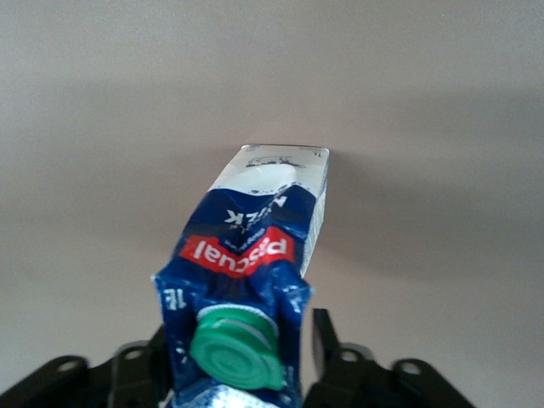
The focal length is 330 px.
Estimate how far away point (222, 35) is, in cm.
25.4
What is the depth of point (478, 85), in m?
0.24
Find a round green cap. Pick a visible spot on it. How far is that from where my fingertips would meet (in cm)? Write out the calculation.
Where the fingertips would meet: at (252, 325), depth: about 16.4 cm
Round green cap: at (236, 348), depth: about 10.9 cm
Ahead = object depth - fingertip depth = 10.9 - 16.4 = -5.5 cm
Right of the fingertips: about -0.2 cm
Down from the fingertips: about -1.2 cm
Total distance = sqrt(ahead^2 + right^2 + down^2) = sqrt((-5.5)^2 + (-0.2)^2 + (-1.2)^2) = 5.6 cm
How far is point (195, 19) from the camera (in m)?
0.25
